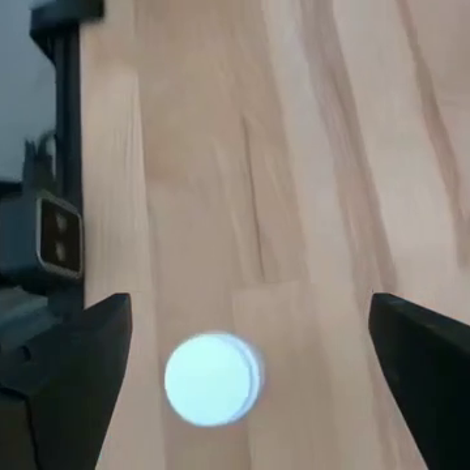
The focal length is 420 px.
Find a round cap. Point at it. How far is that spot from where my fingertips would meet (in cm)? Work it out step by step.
Where the fingertips would meet: at (249, 308), depth ≈ 10.9 cm
Round cap: at (213, 366), depth ≈ 17.0 cm
Ahead = object depth - fingertip depth = 17.0 - 10.9 = 6.1 cm
Right of the fingertips ≈ -0.8 cm
Down from the fingertips ≈ 3.4 cm
Straight-line distance = √(ahead² + right² + down²) = √(6.1² + (-0.8)² + 3.4²) = 7.0 cm
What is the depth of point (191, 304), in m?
0.25
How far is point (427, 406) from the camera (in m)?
0.08
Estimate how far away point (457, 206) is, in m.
0.24
